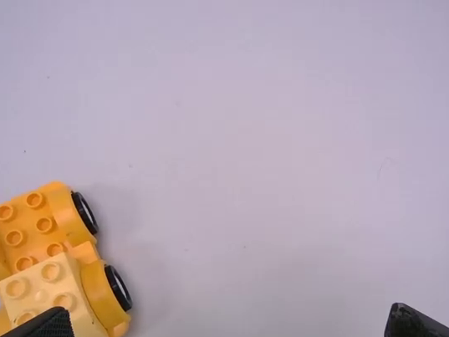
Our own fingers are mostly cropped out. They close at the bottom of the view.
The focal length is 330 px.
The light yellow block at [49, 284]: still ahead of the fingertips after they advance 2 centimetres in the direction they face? Yes
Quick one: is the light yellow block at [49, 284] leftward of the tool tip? Yes
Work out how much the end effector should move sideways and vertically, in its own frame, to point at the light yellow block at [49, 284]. Left: 8.2 centimetres, down: 2.6 centimetres
